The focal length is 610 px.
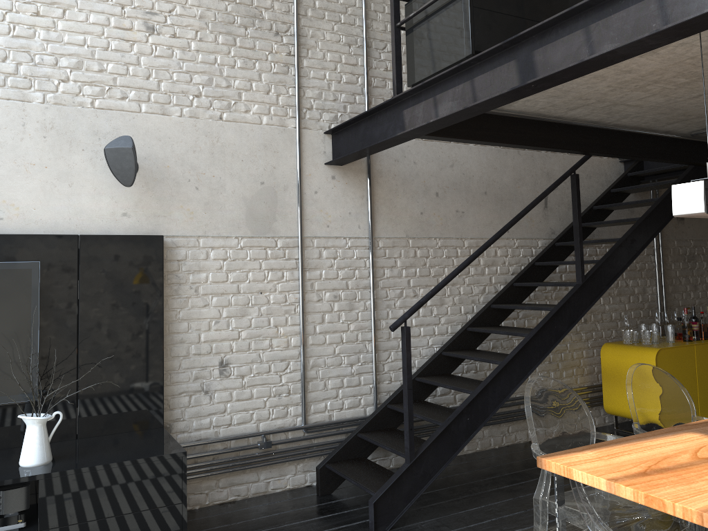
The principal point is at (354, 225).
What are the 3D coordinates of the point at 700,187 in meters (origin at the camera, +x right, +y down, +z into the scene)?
(1.22, -0.14, 2.15)

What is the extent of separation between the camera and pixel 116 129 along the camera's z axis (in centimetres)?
382

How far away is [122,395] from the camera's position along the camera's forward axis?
362 centimetres

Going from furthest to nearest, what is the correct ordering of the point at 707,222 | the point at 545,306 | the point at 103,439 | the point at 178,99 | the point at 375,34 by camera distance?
the point at 707,222, the point at 375,34, the point at 545,306, the point at 178,99, the point at 103,439

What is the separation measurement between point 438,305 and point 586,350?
1.71m

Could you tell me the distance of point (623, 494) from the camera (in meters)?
2.00

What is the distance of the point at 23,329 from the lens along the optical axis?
3.35 metres

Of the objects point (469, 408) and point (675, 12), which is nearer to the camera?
point (675, 12)

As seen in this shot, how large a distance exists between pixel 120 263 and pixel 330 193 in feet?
5.07

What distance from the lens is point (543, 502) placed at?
103 inches

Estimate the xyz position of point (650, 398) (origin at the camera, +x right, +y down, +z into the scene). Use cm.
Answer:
(149, 87, 308)

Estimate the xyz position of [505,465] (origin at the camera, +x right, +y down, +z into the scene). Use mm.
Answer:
(1126, 1789, 4561)

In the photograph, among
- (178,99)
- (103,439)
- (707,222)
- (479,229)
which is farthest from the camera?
(707,222)

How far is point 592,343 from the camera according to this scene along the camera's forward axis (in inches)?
222

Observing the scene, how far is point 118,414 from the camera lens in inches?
142

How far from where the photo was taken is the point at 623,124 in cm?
443

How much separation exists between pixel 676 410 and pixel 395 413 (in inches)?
73.6

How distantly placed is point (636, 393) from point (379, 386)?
196cm

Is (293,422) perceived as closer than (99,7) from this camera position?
No

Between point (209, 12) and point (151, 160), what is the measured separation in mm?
1109

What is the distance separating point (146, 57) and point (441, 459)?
3.12 meters

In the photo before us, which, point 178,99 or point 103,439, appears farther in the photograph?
point 178,99

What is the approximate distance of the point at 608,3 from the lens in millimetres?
2378
